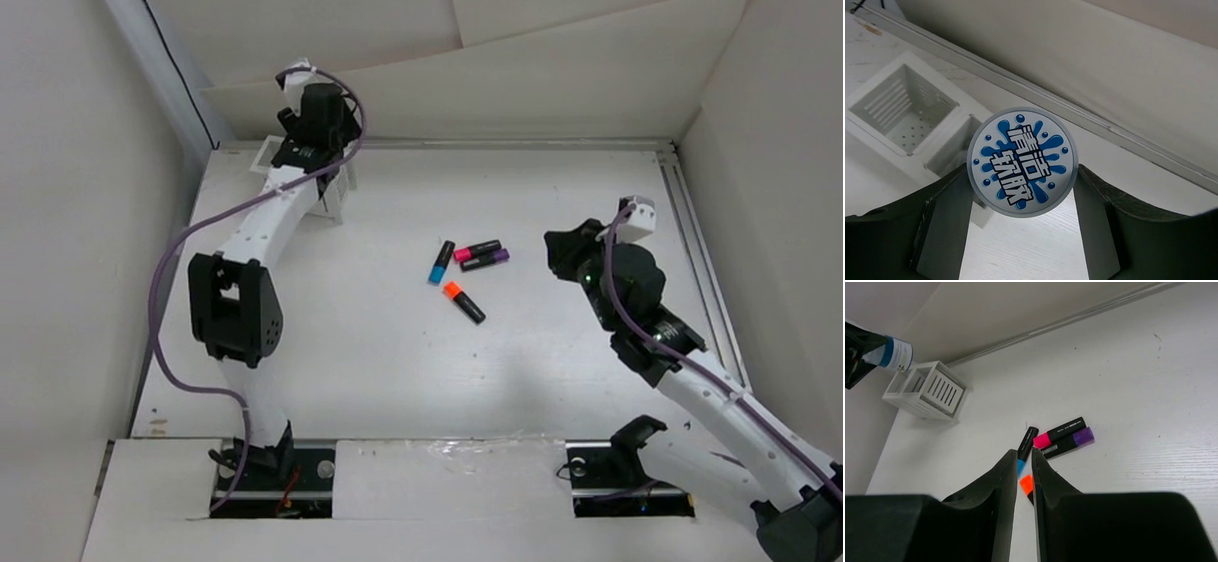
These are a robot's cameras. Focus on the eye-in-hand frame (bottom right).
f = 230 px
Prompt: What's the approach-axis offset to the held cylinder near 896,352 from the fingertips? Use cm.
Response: About 32 centimeters.

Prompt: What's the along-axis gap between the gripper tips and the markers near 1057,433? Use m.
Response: About 0.18 meters.

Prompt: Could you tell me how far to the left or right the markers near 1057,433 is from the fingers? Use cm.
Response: Maybe 5 centimeters to the right.

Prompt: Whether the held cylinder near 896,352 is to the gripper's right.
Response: no

